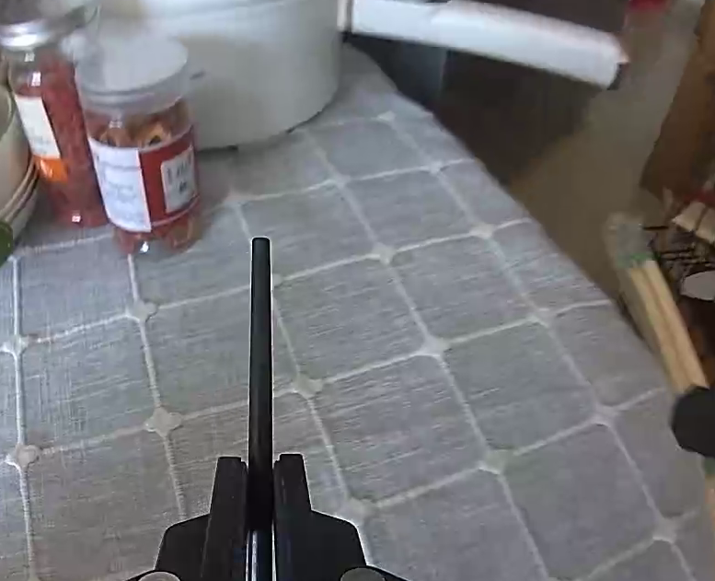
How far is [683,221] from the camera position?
1.650ft

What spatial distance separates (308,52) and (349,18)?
41mm

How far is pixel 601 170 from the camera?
3.449 ft

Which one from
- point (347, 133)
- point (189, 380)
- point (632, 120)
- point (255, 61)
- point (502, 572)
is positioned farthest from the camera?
point (632, 120)

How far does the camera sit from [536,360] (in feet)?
0.99

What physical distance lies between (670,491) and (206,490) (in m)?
0.23

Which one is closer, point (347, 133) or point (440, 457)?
point (440, 457)

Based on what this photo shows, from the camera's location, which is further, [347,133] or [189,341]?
[347,133]

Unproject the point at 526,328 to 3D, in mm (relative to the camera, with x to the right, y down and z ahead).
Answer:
(98, 20, 315)

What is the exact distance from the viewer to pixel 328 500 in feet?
0.78

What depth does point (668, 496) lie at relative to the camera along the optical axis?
0.25m

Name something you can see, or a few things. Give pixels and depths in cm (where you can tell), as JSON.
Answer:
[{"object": "grey quilted tablecloth", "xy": [463, 372], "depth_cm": 29.2}, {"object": "long handle", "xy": [496, 34], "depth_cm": 36.6}, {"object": "black chopstick", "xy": [260, 344]}]

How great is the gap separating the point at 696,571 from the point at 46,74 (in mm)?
421

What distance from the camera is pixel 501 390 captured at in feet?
0.94

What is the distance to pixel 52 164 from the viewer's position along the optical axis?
29.5 centimetres

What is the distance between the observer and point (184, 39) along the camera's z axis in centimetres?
30.8

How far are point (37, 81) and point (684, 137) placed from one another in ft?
3.28

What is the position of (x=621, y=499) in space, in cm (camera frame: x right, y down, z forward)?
(13.6, 9.9, 24.7)
